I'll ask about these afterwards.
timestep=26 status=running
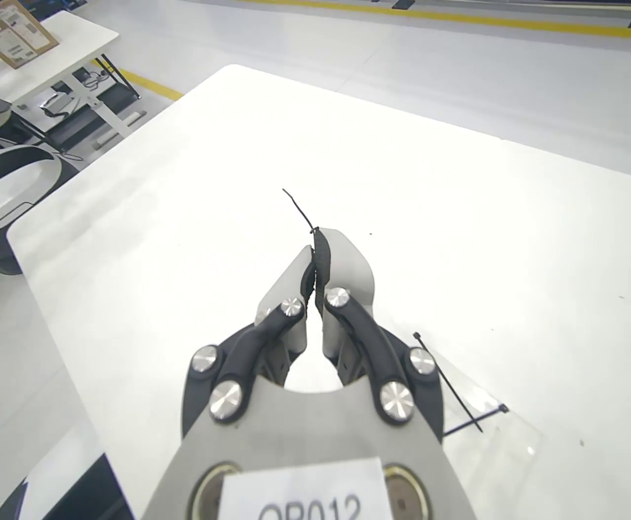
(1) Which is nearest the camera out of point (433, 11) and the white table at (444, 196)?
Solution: The white table at (444, 196).
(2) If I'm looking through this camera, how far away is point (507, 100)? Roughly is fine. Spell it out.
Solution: One hundred sixteen centimetres.
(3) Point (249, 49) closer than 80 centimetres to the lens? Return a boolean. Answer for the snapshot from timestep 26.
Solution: False
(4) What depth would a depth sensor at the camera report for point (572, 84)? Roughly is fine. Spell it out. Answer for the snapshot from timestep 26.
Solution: One hundred thirteen centimetres.
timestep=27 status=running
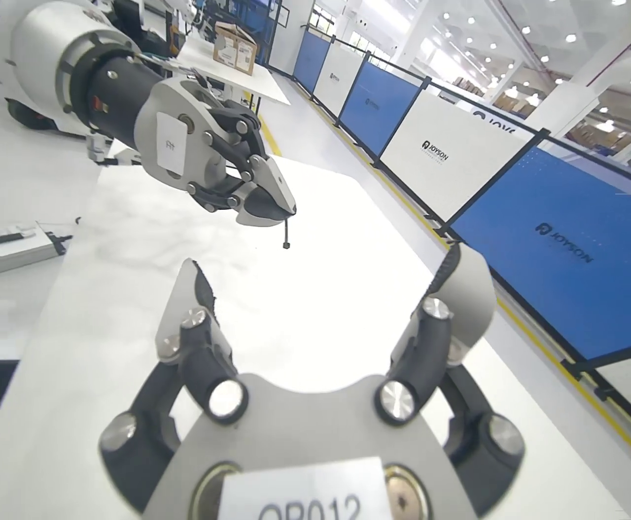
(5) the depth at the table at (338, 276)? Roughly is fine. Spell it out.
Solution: Thirty-six centimetres.
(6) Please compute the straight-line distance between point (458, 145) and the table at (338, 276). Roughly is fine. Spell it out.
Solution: Two hundred forty-six centimetres.
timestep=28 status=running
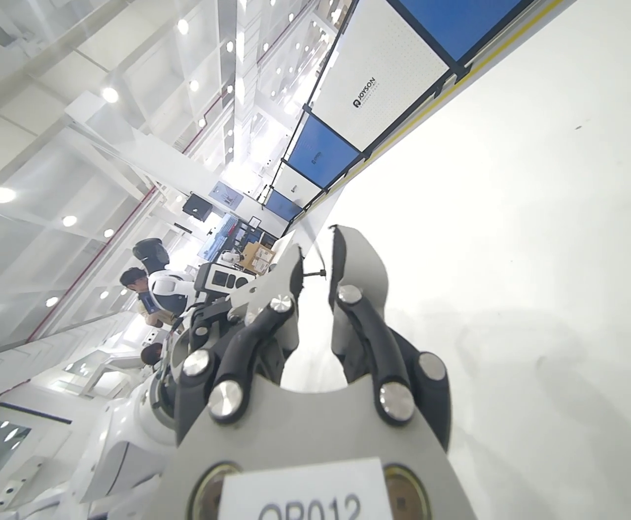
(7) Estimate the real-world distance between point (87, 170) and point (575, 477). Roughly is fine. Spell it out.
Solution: Five hundred ninety-two centimetres.
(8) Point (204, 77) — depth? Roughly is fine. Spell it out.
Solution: Four hundred fifty-five centimetres.
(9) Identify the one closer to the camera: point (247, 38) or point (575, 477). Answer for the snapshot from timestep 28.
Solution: Point (575, 477).
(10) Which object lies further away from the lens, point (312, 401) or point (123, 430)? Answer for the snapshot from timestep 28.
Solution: Point (123, 430).
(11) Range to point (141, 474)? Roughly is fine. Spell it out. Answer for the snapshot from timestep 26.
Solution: Twenty-one centimetres.
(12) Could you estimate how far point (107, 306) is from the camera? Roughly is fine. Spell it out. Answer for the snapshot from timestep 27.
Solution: Twenty centimetres.
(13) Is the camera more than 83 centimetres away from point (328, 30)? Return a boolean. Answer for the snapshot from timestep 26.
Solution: True
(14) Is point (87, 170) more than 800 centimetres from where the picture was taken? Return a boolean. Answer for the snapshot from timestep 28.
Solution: False
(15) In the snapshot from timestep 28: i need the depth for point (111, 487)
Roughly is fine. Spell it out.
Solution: Nineteen centimetres.
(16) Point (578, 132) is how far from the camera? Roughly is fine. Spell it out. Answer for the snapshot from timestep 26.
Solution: One hundred two centimetres.
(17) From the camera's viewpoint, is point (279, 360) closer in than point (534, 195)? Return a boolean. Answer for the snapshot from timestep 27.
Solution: True
